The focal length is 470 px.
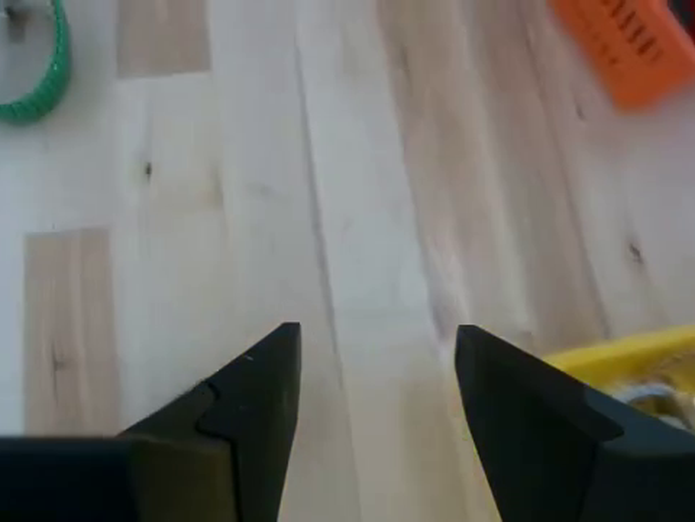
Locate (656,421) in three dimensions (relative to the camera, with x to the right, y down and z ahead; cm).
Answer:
(4.2, 2.2, 6.5)

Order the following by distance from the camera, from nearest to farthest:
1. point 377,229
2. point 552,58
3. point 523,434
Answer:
point 523,434 → point 377,229 → point 552,58

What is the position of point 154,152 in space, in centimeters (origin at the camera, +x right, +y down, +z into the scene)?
(-9.2, -5.1, 22.1)

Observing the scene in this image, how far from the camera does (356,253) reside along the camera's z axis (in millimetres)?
217

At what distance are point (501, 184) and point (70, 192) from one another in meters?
0.204

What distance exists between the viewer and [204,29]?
0.779ft

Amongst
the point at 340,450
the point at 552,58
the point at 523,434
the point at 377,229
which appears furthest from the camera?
the point at 552,58

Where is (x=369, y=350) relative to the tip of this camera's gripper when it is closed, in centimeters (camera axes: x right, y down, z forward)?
(0.2, 2.0, 9.9)

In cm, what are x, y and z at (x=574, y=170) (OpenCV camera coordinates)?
(11.2, -4.5, 23.4)

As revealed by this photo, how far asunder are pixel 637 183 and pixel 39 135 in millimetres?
291

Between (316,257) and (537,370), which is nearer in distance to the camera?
(537,370)

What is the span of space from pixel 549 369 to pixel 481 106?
0.614ft

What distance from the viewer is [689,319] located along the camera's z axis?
222mm

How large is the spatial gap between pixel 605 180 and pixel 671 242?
42 millimetres

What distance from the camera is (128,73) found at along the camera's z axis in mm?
229

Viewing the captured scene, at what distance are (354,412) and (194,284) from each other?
0.294 ft

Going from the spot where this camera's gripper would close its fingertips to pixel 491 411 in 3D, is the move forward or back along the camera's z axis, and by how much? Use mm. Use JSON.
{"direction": "back", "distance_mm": 22}

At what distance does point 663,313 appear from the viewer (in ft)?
0.726

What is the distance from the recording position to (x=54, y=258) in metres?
0.207

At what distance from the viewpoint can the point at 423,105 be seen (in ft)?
0.776

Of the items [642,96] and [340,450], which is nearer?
[340,450]

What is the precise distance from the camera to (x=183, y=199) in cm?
21.7

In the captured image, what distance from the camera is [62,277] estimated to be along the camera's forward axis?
20.5 cm

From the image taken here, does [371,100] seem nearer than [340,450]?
No

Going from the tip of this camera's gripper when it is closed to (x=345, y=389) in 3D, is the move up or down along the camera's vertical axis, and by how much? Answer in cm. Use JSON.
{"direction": "down", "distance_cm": 3.6}

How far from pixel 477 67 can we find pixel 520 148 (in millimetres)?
48

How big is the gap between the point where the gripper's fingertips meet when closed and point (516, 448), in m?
0.039
